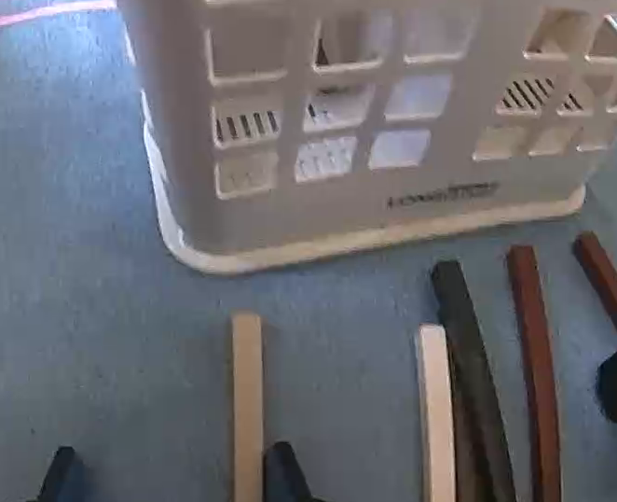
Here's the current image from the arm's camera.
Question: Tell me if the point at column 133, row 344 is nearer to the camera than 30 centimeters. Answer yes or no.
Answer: yes

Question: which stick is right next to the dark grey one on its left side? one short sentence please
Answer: the pale cream stick is just to the left of the dark grey one.

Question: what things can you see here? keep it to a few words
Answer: a plastic basket, several coloured sticks, dark gripper fingers

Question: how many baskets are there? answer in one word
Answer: one

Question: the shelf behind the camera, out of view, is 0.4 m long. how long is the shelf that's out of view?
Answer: 0.4 m

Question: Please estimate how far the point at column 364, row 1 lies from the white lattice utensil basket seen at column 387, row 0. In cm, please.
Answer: about 0.4 centimeters

